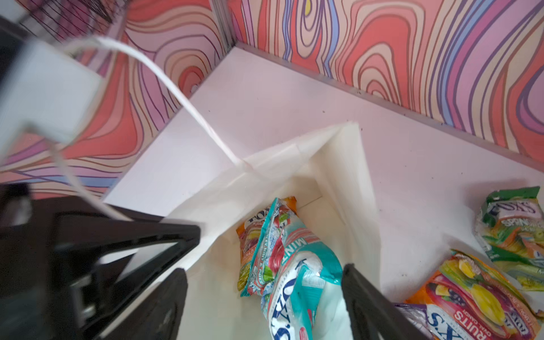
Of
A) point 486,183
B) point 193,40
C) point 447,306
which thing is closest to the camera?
point 447,306

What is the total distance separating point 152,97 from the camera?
535 mm

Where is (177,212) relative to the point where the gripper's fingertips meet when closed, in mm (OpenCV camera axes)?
(-59, -21, 43)

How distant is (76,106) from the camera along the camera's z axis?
0.242 ft

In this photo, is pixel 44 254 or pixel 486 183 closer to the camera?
pixel 44 254

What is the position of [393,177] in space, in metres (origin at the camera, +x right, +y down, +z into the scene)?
(0.275, 0.016, 0.394)

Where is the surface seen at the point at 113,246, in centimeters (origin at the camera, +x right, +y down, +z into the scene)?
(-7.8, 3.8, 10.1)

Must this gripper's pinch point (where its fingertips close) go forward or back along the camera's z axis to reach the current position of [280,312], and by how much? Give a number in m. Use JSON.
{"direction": "forward", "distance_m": 0.072}

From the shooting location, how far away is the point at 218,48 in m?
0.639

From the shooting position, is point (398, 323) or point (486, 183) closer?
point (398, 323)

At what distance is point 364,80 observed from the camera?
47.8cm

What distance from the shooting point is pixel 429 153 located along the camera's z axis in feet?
1.315

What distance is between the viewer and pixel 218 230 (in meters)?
0.161

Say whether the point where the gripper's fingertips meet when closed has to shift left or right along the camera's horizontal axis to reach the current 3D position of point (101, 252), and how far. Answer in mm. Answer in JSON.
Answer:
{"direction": "left", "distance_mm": 79}

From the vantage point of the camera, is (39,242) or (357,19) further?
(357,19)

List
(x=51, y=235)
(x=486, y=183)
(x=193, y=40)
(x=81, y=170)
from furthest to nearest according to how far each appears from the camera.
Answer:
(x=193, y=40) > (x=81, y=170) > (x=486, y=183) > (x=51, y=235)

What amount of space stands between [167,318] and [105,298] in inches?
2.34

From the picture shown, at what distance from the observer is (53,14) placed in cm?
32.2

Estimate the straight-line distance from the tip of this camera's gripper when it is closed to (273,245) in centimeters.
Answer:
11.4

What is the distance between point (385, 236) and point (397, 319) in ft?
1.171

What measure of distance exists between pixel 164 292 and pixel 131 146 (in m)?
0.588

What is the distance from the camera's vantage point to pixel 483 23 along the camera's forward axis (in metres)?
0.297

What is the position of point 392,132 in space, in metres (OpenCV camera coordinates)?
(0.298, -0.079, 0.430)

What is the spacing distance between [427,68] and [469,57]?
0.188 feet

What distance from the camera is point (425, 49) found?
36.2 centimetres

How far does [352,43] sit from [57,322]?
56.5 cm

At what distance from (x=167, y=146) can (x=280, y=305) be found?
1.530 feet
